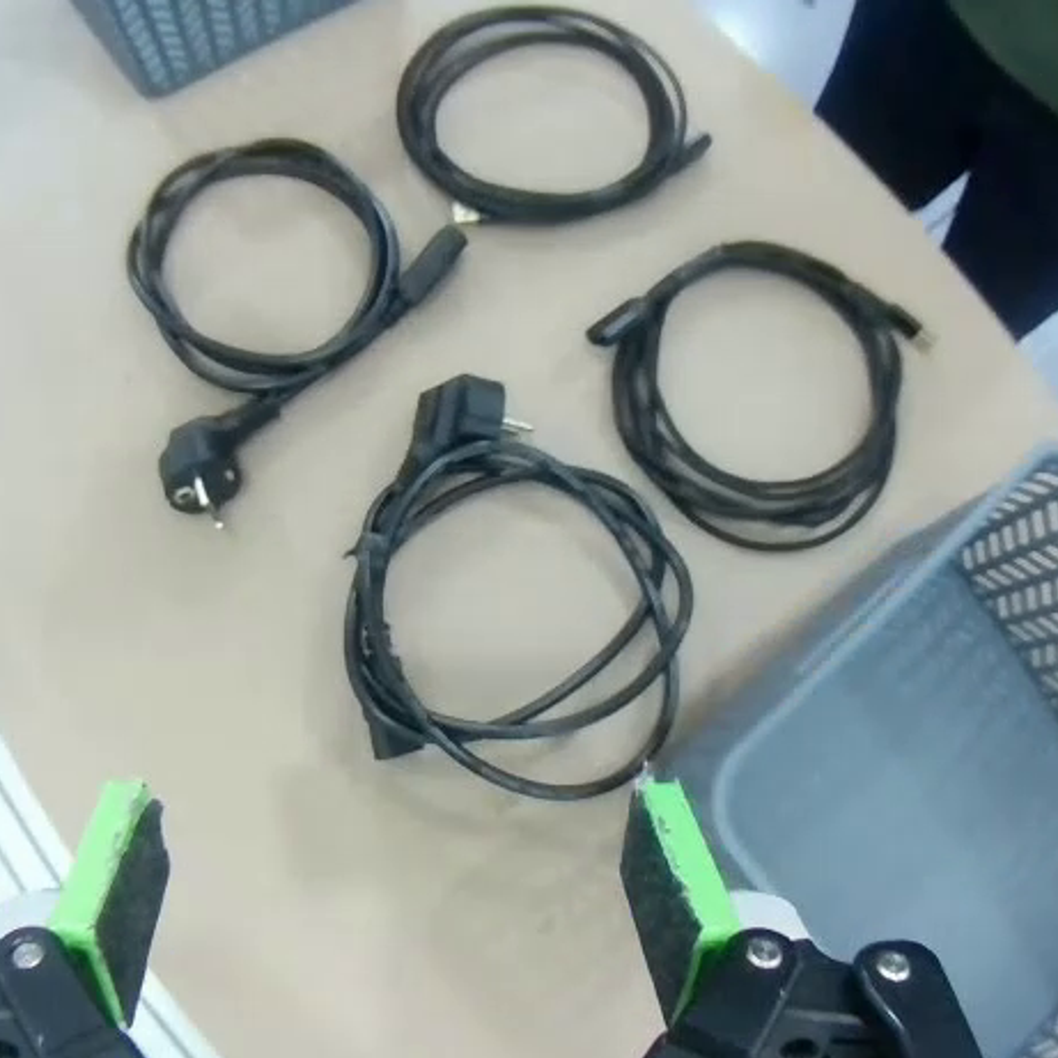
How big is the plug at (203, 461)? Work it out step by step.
Physical span ~ 4.5 cm
Opposite edges: (182, 510), (222, 422)
Span in the image = sqrt((222 - 182)**2 + (510 - 422)**2) = 97 px
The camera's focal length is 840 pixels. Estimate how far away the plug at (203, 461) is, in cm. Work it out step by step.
Distance from the camera = focal length * physical span / span in the image = 840 * 4.5 / 97 = 39.0 cm
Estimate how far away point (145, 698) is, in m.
0.364
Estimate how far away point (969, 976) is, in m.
0.368
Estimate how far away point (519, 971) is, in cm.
35.7
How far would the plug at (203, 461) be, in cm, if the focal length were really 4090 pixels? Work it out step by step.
Distance from the camera = focal length * physical span / span in the image = 4090 * 4.5 / 97 = 189.7 cm
